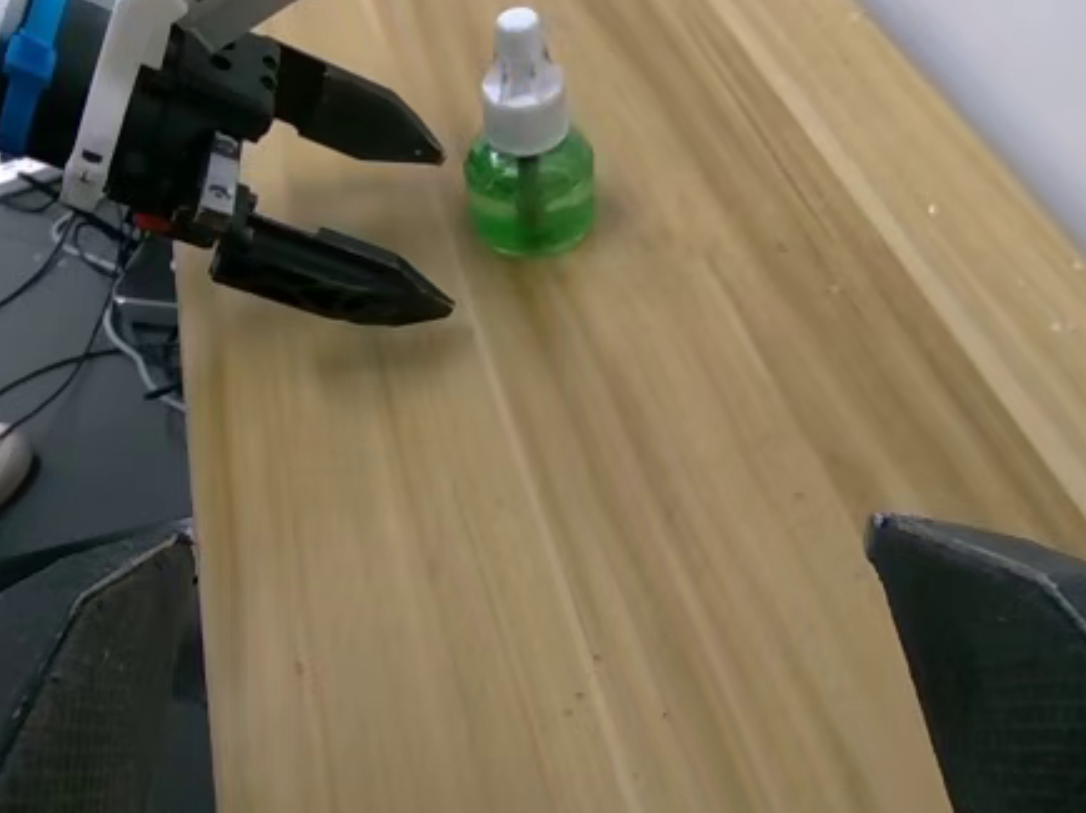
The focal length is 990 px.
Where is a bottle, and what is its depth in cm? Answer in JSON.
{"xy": [529, 166], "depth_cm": 32.6}
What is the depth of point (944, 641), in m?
0.09
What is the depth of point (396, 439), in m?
0.33
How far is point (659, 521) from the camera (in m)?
0.30
